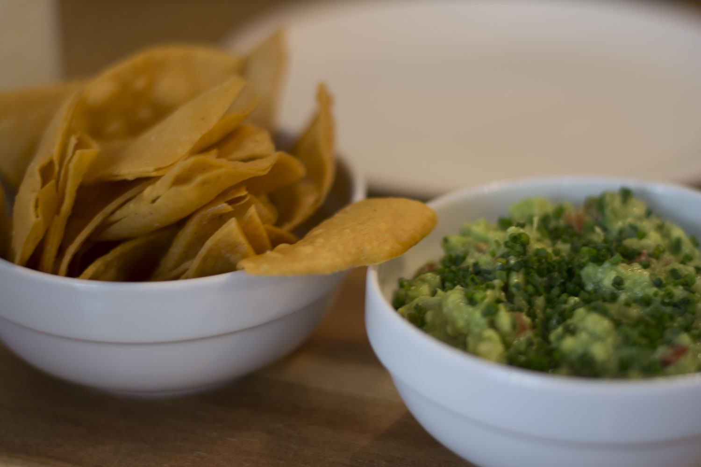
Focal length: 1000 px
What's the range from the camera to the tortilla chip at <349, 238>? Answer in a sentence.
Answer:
I'd estimate 12.5 inches.
